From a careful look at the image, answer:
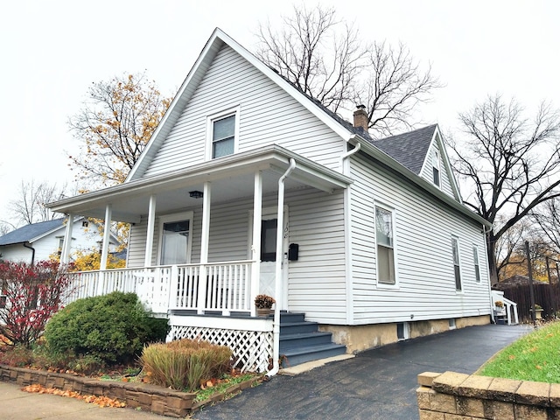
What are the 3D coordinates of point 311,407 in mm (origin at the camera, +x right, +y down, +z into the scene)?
(334, 2122, 4391)

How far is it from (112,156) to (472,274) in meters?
16.7

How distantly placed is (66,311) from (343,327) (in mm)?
4715

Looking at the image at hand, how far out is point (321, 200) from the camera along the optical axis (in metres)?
8.03

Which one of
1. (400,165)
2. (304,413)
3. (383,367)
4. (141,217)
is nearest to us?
(304,413)

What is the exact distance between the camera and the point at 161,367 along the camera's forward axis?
4969mm

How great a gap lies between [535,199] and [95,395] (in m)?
27.5

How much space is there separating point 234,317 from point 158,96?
16.9 m

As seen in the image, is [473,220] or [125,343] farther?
[473,220]

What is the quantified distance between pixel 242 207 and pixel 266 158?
10.2 ft

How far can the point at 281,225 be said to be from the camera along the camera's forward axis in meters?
6.40

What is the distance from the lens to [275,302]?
20.1ft

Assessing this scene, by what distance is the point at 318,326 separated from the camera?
7.59 meters

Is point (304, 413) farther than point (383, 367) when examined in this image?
No

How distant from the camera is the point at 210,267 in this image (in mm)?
6961

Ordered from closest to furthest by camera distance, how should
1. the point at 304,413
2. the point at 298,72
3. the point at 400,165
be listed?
the point at 304,413
the point at 400,165
the point at 298,72

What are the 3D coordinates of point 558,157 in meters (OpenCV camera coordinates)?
(17.17, -3.21, 25.16)

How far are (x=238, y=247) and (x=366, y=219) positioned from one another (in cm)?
287

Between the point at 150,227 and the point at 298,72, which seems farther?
the point at 298,72

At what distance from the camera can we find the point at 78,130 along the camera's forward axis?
19.8 metres

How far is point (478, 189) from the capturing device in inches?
1123

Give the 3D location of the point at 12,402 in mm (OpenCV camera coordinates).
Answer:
(-3411, 2462, 5211)

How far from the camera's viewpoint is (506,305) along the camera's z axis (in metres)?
17.2
